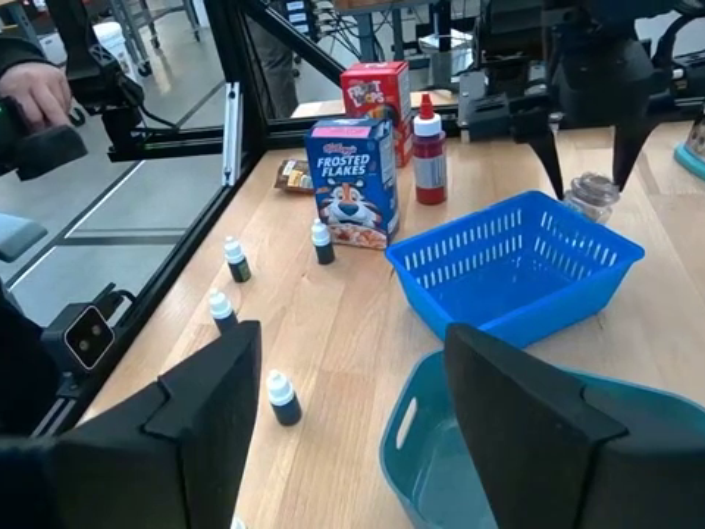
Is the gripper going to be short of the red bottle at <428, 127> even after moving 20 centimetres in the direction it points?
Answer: yes
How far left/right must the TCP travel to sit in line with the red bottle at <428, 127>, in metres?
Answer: right: 0.104 metres
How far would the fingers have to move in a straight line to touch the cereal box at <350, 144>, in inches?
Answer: 13.4 inches
